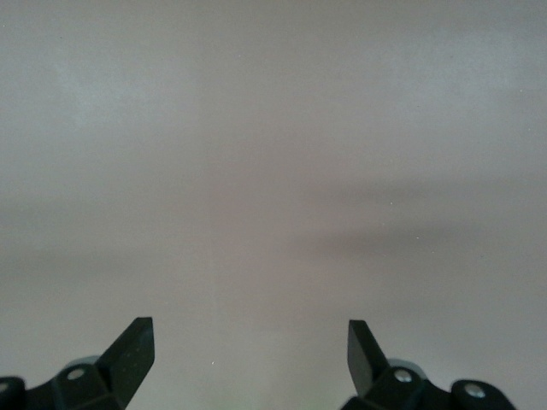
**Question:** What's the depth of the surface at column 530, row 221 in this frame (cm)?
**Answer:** 56.6

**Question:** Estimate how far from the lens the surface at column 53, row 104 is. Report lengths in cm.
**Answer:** 48.3

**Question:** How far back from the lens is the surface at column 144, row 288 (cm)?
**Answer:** 55.9

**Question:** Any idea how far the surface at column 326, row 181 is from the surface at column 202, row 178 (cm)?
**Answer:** 19.7

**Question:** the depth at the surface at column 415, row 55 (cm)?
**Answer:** 49.4

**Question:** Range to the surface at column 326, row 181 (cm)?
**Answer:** 53.2

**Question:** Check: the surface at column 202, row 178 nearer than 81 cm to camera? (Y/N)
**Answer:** Y

